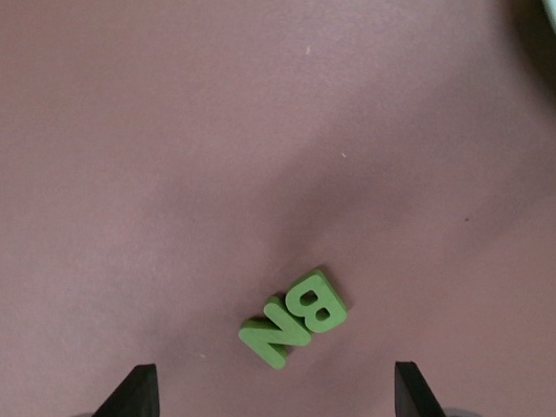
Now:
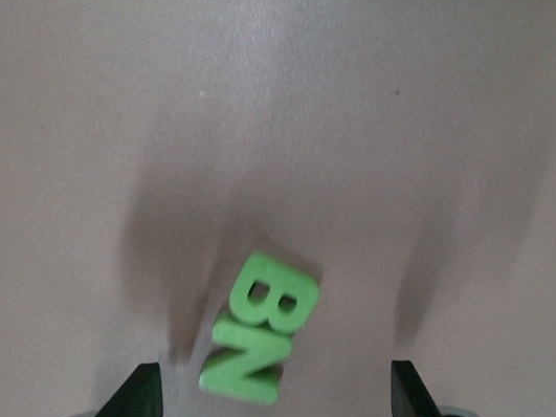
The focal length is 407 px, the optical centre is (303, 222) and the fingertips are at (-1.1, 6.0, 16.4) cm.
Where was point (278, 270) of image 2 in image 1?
[327, 291]
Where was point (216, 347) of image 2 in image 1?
[260, 315]
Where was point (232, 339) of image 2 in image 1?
[275, 318]
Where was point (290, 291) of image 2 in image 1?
[328, 308]
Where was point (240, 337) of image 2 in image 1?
[280, 319]
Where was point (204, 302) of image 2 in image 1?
[268, 283]
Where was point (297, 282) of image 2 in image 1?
[335, 304]
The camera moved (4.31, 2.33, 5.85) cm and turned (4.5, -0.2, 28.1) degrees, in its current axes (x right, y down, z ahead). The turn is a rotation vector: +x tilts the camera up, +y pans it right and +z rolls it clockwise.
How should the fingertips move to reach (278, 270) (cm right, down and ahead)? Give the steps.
Same point in image 1: (327, 291)
Lens distortion: small
With the camera's turn undone = (327, 291) rotated by (-4.5, 0.2, -28.1) degrees = (367, 303)
Parallax in x = 367 - 278 = 89 px
Pixels from centre = 367 - 303 = 64 px
Depth = (focal length * move right - pixels from centre * move ahead) / parallax = (407 * 4.31 - 64 * 5.85) / 89 = (1754.17 - 374.4) / 89 = 1379.77 / 89 = 15.5 cm
Right of the camera = (x - centre x) * depth / focal length = (278 - 303) * 15.5 / 407 = -1.0 cm
Down from the camera = (y - centre y) * depth / focal length = (270 - 222) * 15.5 / 407 = 1.8 cm
Offset = (right, down, depth) - fingertips = (-1.0, 1.8, 15.5) - (-1.1, 6.0, 16.4) = (0.1, -4.2, -0.9) cm
Between the fingers? no
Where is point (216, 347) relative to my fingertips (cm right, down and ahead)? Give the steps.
Same point in image 1: (260, 315)
Lens distortion: small
With the camera's turn undone = (260, 315) rotated by (-4.5, 0.2, -28.1) degrees = (318, 357)
Parallax in x = 318 - 216 = 102 px
Pixels from centre = 318 - 303 = 15 px
Depth = (focal length * move right - pixels from centre * move ahead) / parallax = (407 * 4.31 - 15 * 5.85) / 102 = (1754.17 - 87.75) / 102 = 1666.42 / 102 = 16.3 cm
Right of the camera = (x - centre x) * depth / focal length = (216 - 303) * 16.3 / 407 = -3.5 cm
Down from the camera = (y - centre y) * depth / focal length = (347 - 222) * 16.3 / 407 = 5.0 cm
Offset = (right, down, depth) - fingertips = (-3.5, 5.0, 16.3) - (-1.1, 6.0, 16.4) = (-2.4, -1.0, -0.1) cm
Between the fingers? maybe
